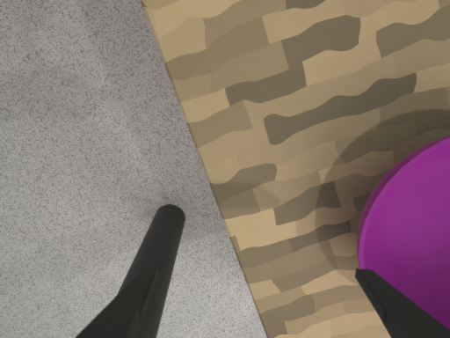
Prompt: What's the planar correction from the current tool axis to the spot at <362, 20>? Report lengths in centimetres. No need to be exact. Leave out the unit. Count right and up as positive.
Response: 7, 13

Prompt: From the wrist camera view, is the spot at <228, 157> on the gripper's left side? Reply YES or NO.
Response: YES.

Prompt: Does the spot at <226, 106> appear on the left or right relative to the tool tip?
Response: left

Prompt: What forward advance puts the fingertips level with the spot at <226, 106>? Report lengths in centimetres. No need to be exact. Leave out the unit.
Response: 8

Prompt: How far ahead of the fingertips, along the gripper's axis, is the spot at <362, 20>? Report lengths in centimetres. No need to be exact. Leave out the unit.
Response: 8

Prompt: Find the distance between the spot at <228, 157> and the camera. Report lengths in centimetres. No need to be exact. Leave out the unit.
Response: 22

